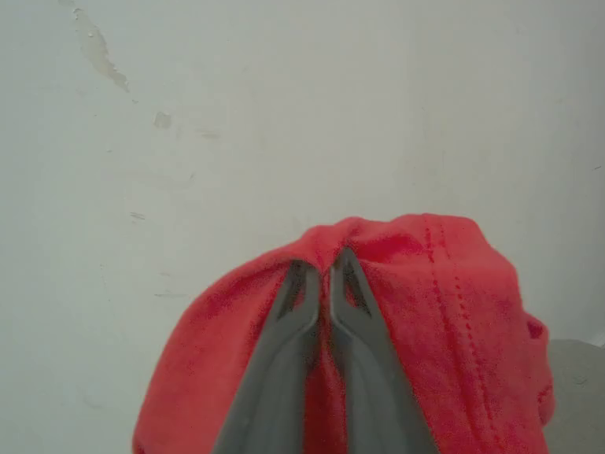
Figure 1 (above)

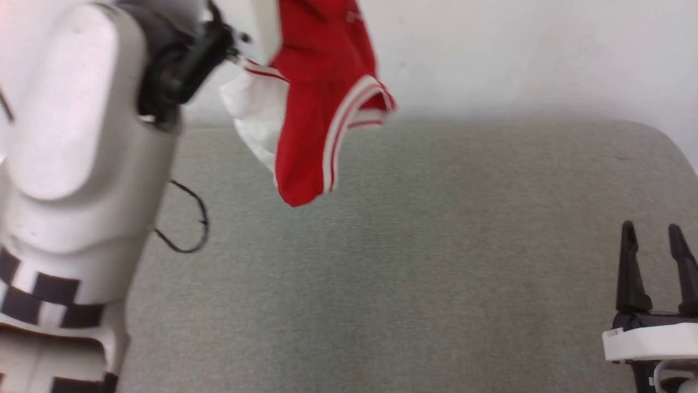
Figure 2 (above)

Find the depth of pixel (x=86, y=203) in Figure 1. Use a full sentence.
Looking through the camera, pixel (x=86, y=203) in Figure 1 is about 0.364 metres away.
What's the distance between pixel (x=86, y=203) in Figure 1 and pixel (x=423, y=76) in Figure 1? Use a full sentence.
Pixel (x=423, y=76) in Figure 1 lies at a distance from pixel (x=86, y=203) in Figure 1 of about 0.409 metres.
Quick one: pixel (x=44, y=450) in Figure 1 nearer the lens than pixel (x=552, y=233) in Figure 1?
Yes.
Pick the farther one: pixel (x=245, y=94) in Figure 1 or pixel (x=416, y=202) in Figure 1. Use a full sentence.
Of pixel (x=245, y=94) in Figure 1 and pixel (x=416, y=202) in Figure 1, the camera is farther from pixel (x=416, y=202) in Figure 1.
